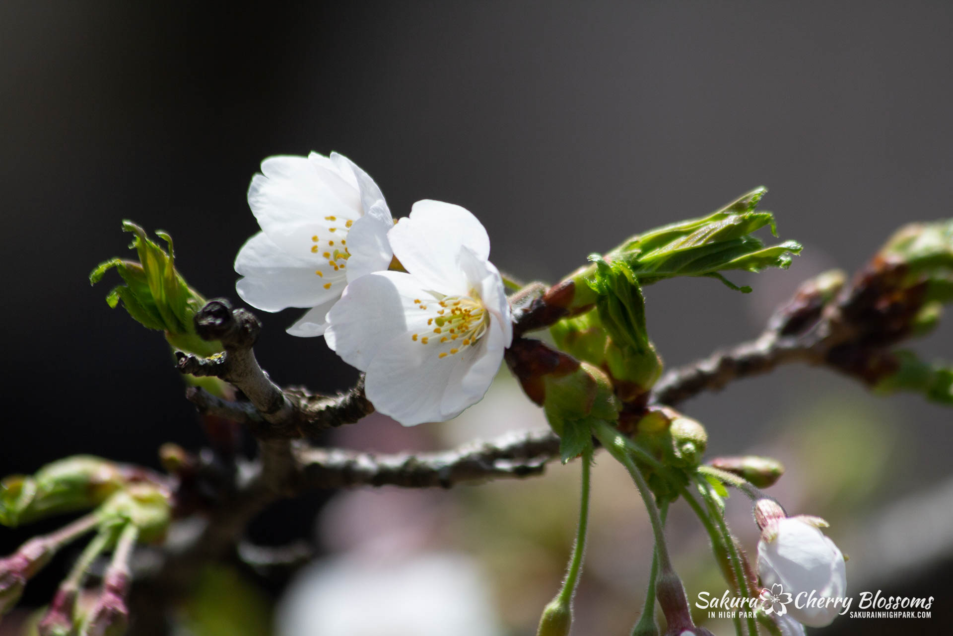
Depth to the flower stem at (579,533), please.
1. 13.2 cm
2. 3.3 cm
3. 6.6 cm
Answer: 1
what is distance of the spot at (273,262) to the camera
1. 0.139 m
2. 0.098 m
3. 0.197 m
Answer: 1
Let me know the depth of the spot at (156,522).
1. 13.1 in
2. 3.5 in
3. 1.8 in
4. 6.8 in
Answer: 4
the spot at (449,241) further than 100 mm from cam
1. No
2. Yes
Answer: 2
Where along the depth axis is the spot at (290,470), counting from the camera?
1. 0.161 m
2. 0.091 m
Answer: 1
